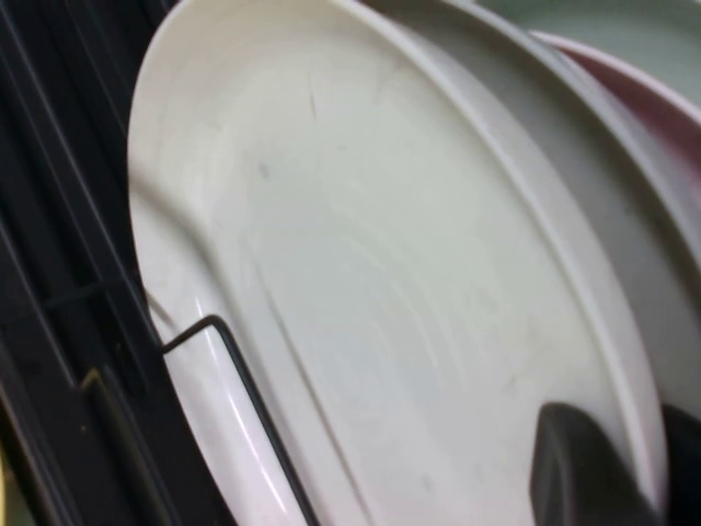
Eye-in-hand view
measured depth of the spot at (636, 490) (inches):
3
the spot at (585, 484) to the spot at (669, 490) dist (inches):
1
estimated depth of the spot at (669, 490) (inches):
4
